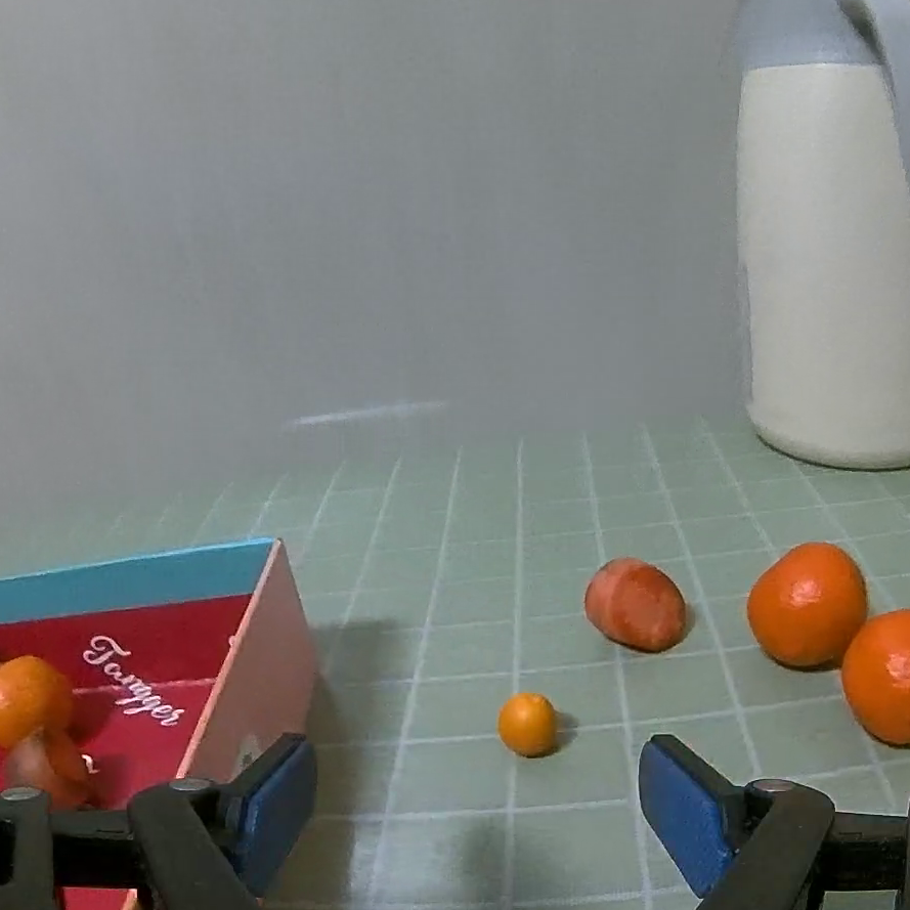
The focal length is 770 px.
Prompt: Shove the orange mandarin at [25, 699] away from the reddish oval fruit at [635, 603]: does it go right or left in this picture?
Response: left

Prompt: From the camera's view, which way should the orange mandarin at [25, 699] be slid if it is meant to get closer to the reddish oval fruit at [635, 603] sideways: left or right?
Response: right

